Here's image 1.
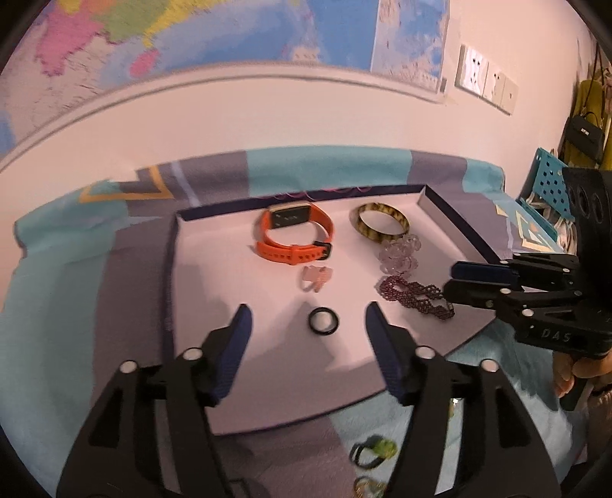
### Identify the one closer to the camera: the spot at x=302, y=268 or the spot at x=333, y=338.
spot at x=333, y=338

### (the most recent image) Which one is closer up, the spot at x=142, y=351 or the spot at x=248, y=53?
spot at x=142, y=351

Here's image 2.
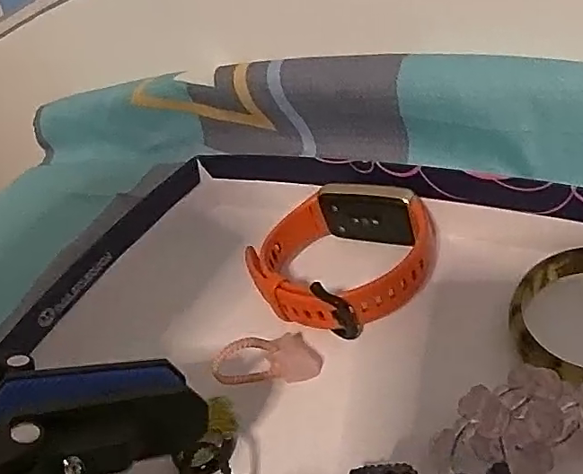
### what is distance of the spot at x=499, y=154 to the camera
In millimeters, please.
257

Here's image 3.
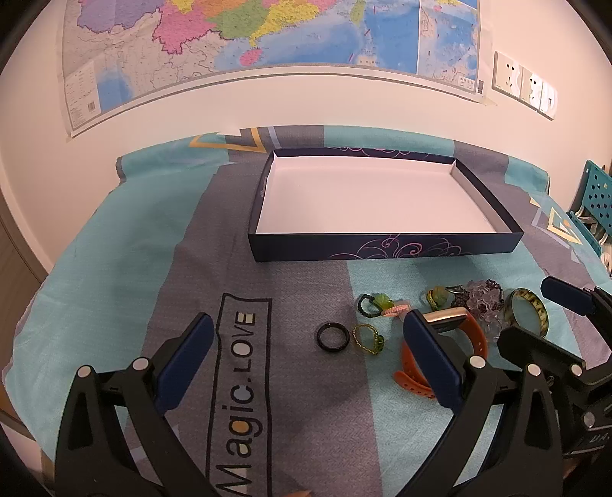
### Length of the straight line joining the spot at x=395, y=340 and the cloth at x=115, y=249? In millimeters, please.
327

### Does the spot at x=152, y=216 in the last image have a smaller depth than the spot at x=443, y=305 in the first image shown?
No.

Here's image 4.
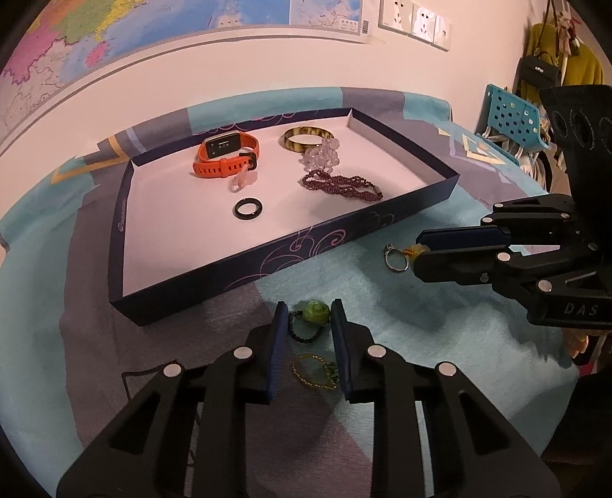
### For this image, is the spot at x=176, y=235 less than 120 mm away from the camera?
No.

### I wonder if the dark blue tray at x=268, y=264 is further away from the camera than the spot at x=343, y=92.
No.

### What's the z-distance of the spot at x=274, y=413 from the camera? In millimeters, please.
96

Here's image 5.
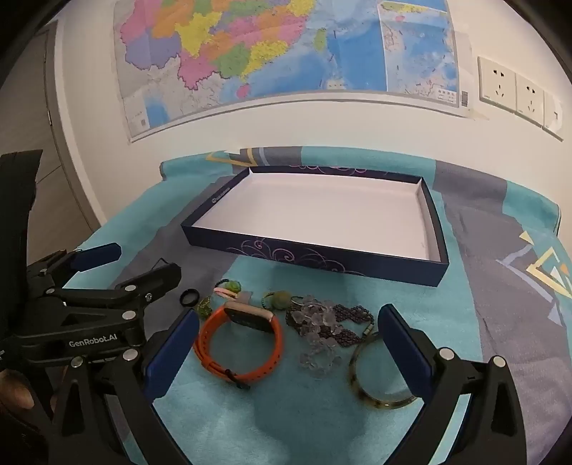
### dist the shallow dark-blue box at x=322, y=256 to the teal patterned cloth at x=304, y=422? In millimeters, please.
136

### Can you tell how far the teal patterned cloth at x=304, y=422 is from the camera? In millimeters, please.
111

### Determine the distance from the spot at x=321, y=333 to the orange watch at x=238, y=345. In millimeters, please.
67

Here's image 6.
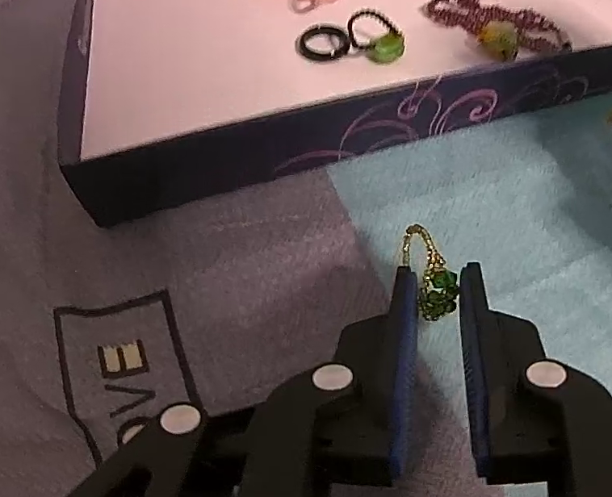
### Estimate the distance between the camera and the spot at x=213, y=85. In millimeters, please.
199

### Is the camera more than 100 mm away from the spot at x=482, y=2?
Yes.

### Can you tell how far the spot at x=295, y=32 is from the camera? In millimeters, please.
215

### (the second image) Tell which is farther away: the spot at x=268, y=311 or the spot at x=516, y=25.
spot at x=516, y=25

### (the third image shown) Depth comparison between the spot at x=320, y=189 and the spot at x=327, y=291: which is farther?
spot at x=320, y=189

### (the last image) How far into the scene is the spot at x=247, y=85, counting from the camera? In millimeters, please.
198

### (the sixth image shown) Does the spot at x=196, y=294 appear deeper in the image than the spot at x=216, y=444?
Yes.

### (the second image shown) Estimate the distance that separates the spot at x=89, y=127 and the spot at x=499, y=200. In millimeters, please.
406

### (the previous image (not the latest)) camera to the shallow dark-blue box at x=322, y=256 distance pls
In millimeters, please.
191

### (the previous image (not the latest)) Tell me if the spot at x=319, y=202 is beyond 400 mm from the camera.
No.

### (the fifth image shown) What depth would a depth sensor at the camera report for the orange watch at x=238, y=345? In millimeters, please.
162

